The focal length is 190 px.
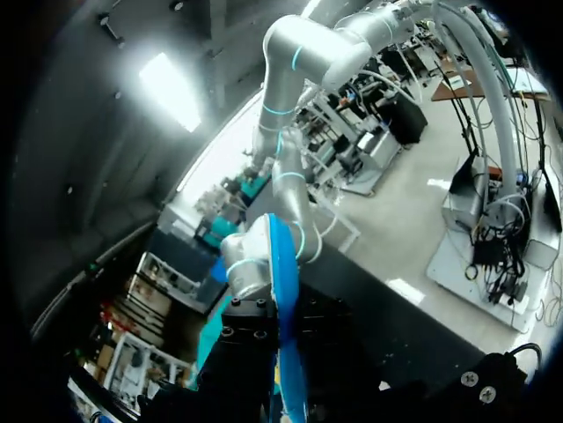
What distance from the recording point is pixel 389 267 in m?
1.131

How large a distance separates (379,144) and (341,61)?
1.727 meters

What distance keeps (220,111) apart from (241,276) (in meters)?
4.917

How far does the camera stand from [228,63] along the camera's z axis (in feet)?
8.865

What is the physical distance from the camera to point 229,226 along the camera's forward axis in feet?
6.595

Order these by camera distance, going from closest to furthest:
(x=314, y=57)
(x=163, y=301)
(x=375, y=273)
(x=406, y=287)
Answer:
(x=314, y=57) < (x=406, y=287) < (x=375, y=273) < (x=163, y=301)

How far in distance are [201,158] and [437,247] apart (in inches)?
191.46

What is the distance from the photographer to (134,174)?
3.048 meters

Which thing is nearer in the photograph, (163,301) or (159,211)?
(163,301)

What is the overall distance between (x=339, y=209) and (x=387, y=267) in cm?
105.6

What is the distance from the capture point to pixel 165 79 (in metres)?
1.155

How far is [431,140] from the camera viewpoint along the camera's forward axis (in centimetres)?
138.6

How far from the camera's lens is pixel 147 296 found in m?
3.065

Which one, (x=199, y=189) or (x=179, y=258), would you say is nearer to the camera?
(x=179, y=258)

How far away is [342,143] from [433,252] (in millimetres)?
1741

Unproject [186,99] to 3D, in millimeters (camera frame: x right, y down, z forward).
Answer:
(-1303, -1517, 1790)

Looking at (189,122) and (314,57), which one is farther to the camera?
(189,122)

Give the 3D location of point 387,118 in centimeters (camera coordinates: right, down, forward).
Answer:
(109.6, -106.9, 161.1)

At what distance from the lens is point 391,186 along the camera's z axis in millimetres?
1584

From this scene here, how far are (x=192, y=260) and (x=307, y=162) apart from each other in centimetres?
260.5

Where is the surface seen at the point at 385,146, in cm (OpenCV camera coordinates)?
(103.7, -73.3, 166.1)

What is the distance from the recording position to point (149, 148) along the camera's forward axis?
2.977 meters

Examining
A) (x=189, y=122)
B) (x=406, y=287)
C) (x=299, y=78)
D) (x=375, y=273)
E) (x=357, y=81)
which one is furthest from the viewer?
(x=189, y=122)
